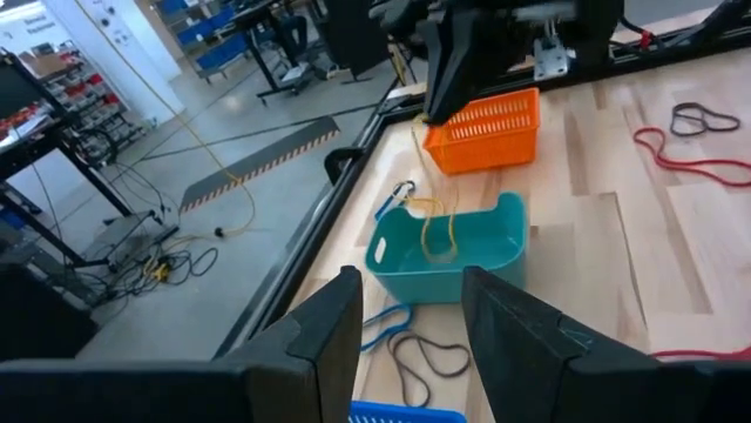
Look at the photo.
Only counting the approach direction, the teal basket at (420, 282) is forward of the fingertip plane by 210 millimetres.
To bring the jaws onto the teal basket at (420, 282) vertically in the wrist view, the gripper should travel 121 millimetres down.
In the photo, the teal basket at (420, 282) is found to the right of the gripper.
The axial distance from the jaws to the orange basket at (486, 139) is 393 millimetres.
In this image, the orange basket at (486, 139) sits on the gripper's right.
